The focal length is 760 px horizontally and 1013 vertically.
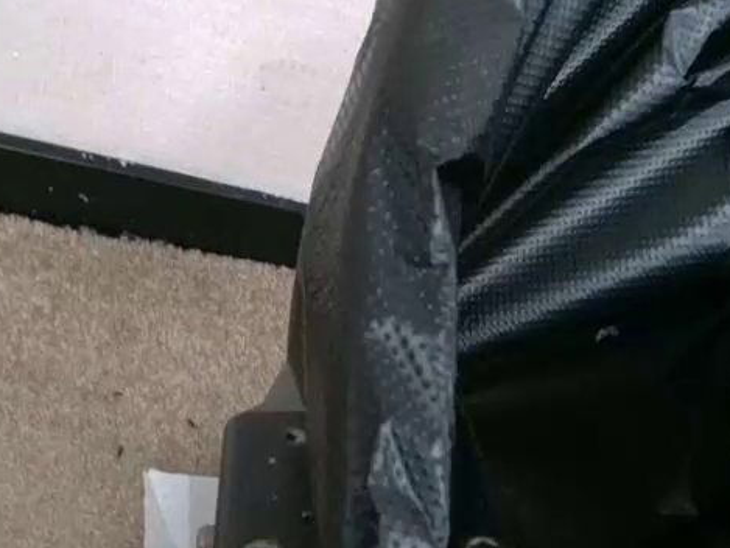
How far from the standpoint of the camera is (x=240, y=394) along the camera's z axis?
561 mm

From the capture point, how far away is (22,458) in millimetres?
468

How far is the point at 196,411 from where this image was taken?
540mm

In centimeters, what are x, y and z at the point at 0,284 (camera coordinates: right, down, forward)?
(-26.4, 0.5, 52.3)

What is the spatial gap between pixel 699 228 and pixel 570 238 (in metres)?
0.027

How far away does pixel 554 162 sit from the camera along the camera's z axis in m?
0.161

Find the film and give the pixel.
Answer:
(379, 495)

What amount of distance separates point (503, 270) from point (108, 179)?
0.454 metres

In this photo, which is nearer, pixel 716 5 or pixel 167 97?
pixel 716 5

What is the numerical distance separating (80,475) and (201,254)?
183 millimetres

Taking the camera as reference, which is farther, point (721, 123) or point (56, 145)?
point (56, 145)

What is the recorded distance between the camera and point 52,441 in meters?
0.483

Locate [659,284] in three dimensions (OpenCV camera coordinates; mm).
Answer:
(62, 2, 171)

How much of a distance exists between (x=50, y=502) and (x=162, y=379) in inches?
4.28

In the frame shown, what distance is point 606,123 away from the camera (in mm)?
160

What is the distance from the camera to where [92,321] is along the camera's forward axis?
54.0 centimetres

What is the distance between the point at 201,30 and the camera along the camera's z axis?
508mm

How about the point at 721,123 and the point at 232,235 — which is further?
the point at 232,235
